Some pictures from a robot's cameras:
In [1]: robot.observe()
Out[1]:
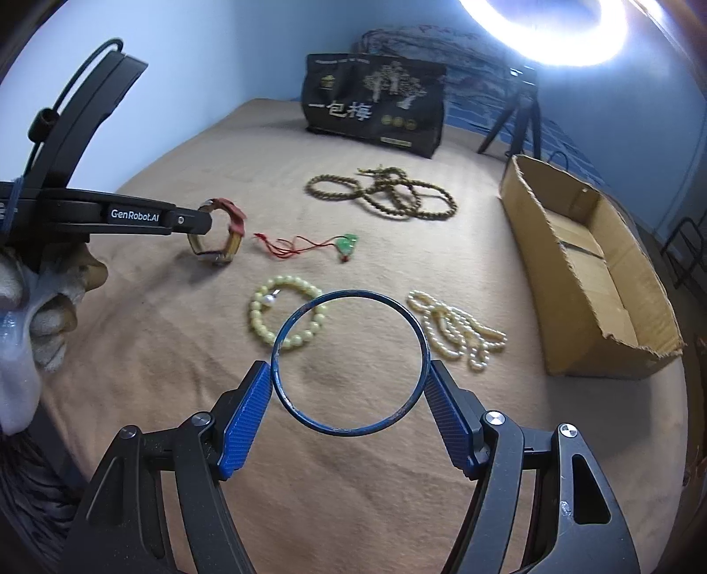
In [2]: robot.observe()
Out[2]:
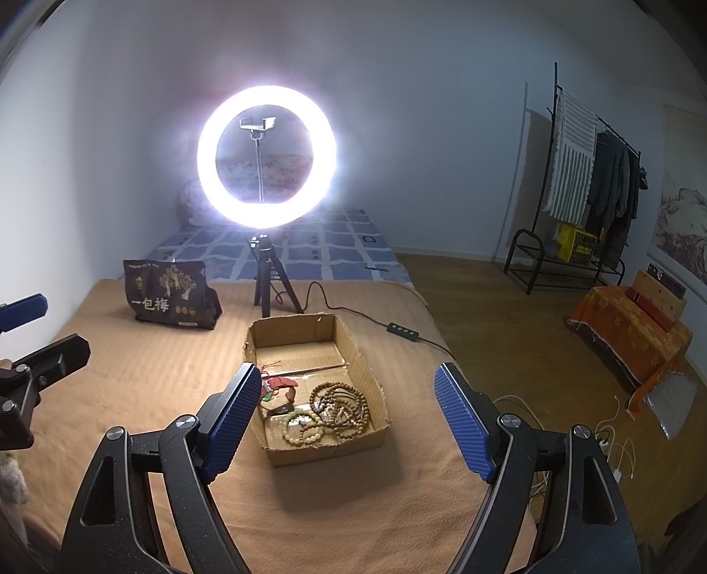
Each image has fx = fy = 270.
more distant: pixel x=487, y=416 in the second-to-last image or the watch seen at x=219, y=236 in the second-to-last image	The watch seen at x=219, y=236 in the second-to-last image
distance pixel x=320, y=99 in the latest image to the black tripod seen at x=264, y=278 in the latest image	141 centimeters
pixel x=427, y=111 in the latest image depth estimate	141 centimeters
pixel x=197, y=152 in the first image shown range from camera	38 centimeters
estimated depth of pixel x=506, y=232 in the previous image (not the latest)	25 centimeters
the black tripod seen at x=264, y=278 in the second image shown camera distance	51 centimeters
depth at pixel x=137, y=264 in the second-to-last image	22 centimeters
